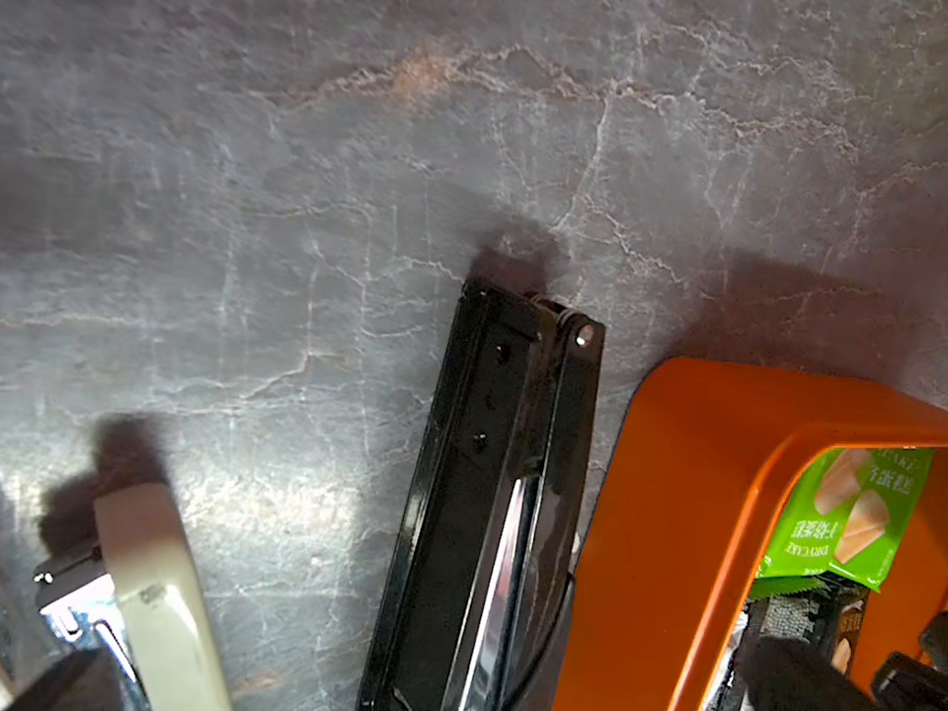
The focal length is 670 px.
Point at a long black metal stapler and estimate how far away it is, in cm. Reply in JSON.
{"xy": [479, 590], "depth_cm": 18.0}
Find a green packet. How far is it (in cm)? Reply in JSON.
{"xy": [854, 495], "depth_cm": 27.2}
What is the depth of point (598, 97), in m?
0.193
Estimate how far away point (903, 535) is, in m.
0.319
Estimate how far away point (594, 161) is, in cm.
20.0
